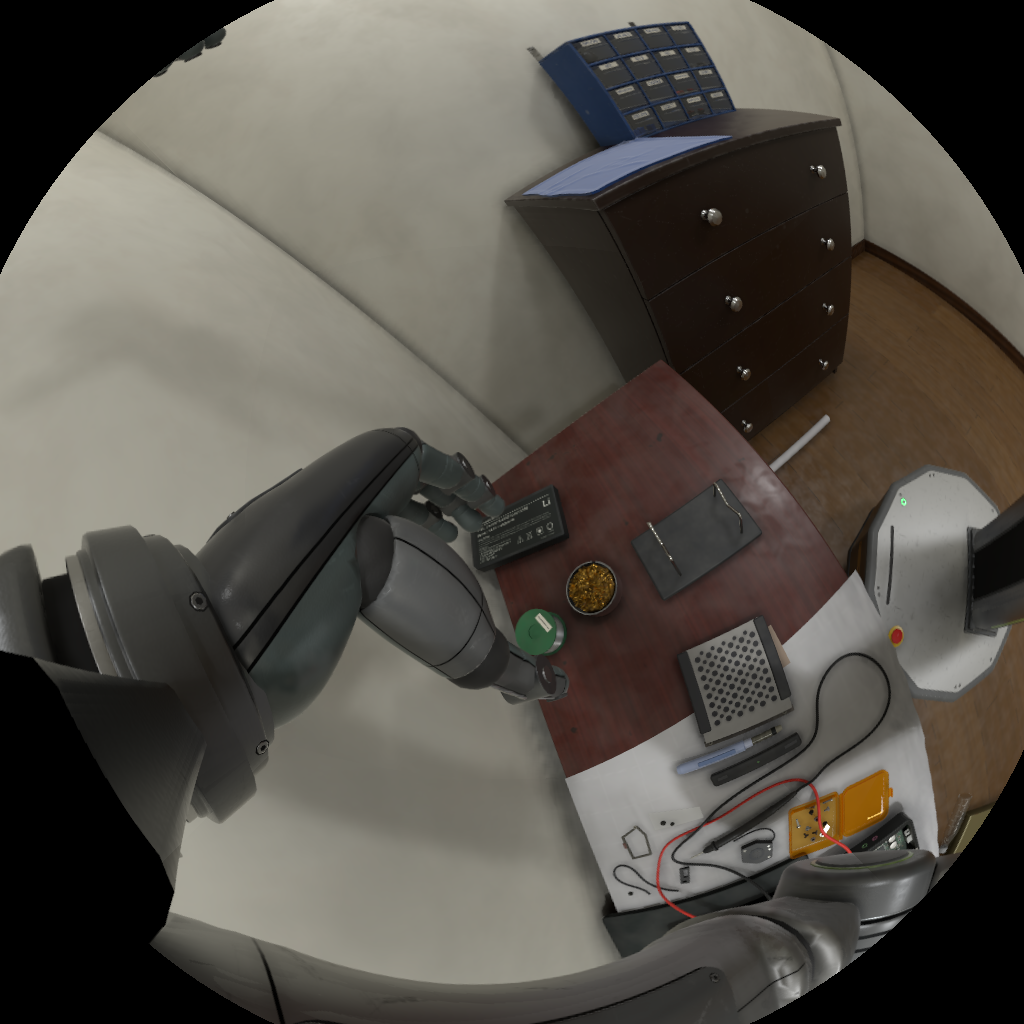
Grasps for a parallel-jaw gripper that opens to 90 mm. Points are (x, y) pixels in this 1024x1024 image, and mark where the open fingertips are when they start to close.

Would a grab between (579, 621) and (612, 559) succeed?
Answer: Yes

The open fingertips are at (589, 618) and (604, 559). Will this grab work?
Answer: Yes

